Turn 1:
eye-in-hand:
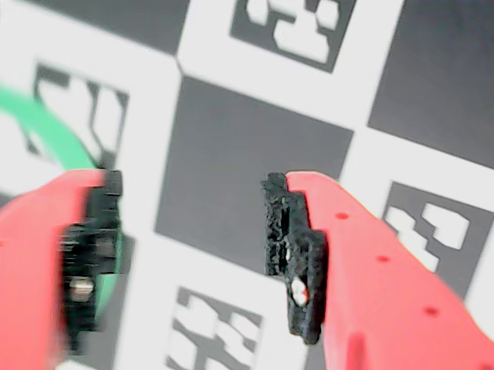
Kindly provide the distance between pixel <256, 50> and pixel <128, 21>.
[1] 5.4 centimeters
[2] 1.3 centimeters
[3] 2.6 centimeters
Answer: [1]
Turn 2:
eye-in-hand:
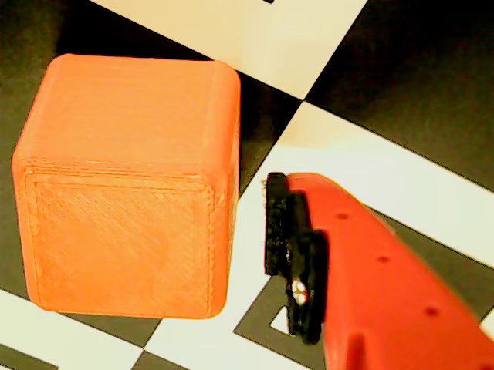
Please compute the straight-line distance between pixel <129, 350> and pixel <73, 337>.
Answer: 0.9 centimeters
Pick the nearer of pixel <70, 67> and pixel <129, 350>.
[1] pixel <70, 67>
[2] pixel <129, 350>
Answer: [1]
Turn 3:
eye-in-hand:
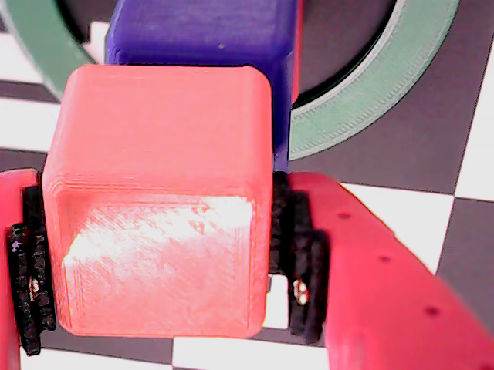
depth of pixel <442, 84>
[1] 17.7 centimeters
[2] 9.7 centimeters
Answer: [2]
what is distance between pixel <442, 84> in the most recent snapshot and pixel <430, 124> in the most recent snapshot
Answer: 0.8 centimeters
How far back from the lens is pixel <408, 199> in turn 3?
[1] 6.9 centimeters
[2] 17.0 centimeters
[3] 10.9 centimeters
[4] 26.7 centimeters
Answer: [3]
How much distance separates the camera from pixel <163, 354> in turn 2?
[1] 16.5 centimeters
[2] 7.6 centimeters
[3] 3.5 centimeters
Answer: [2]
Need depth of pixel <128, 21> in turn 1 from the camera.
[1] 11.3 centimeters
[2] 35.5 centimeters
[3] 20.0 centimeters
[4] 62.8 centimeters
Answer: [3]
